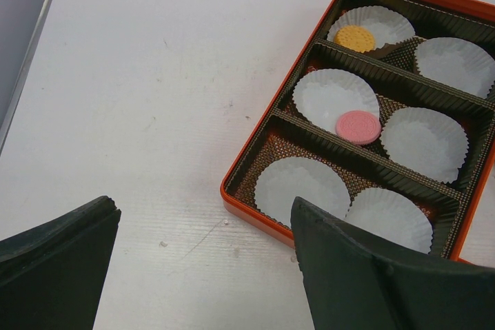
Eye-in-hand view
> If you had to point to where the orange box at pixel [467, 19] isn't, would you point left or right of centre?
left
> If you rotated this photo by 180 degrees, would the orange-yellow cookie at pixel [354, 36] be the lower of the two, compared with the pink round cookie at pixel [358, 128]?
yes
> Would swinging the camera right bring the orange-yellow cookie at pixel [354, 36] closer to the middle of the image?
yes
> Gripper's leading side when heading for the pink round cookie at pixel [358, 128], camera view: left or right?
right
